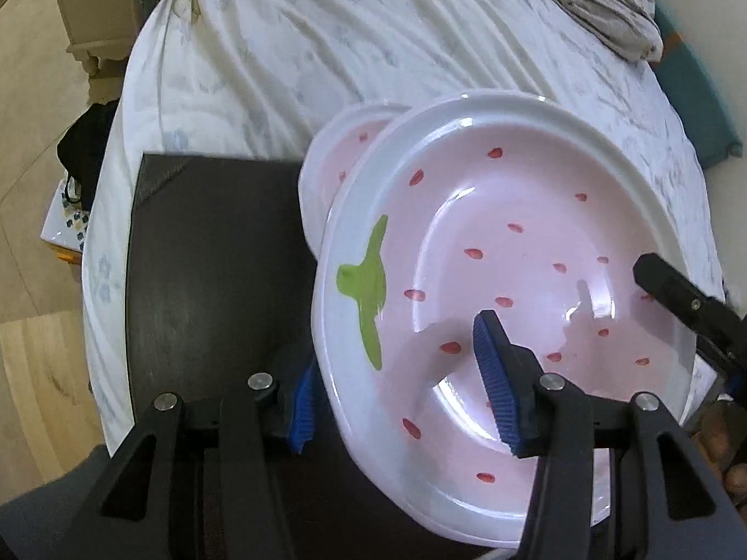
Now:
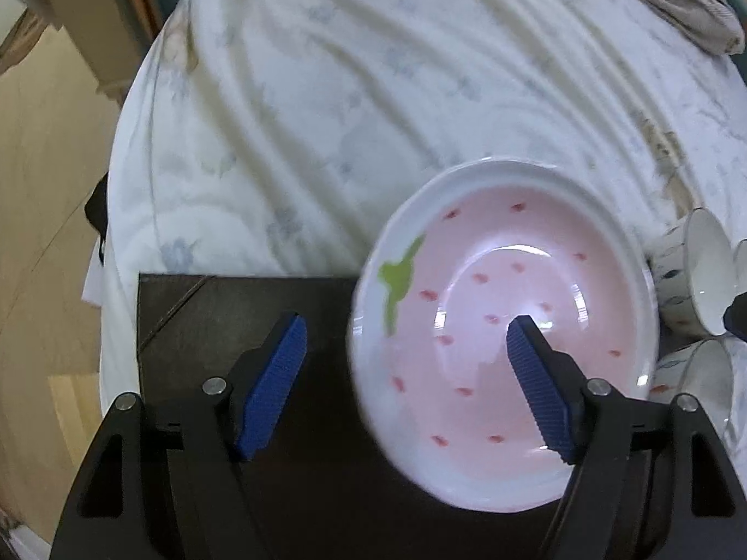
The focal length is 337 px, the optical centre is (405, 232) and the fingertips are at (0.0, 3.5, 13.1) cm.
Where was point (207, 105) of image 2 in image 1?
[205, 47]
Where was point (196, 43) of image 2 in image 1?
[200, 4]
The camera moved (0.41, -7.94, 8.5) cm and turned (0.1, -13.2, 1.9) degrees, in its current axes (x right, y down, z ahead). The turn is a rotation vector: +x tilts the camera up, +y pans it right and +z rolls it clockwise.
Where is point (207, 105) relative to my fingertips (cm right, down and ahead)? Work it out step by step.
In image 1: (205, 47)
Lens distortion: too large to triangulate
Depth: about 18.9 cm
Right of the camera: about -13.5 cm
Down from the camera: about -8.6 cm
From the fingertips = (right, down, depth) - fingertips = (-13.5, -8.6, 18.9) - (0.0, 3.5, 13.1) = (-13.5, -12.1, 5.8) cm
Between the fingers? no
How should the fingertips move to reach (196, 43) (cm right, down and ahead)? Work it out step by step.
In image 1: (200, 4)
Lens distortion: too large to triangulate
Depth: about 19.1 cm
Right of the camera: about -16.0 cm
Down from the camera: about -14.4 cm
From the fingertips = (right, down, depth) - fingertips = (-16.0, -14.4, 19.1) - (0.0, 3.5, 13.1) = (-16.0, -17.9, 6.0) cm
Between the fingers? no
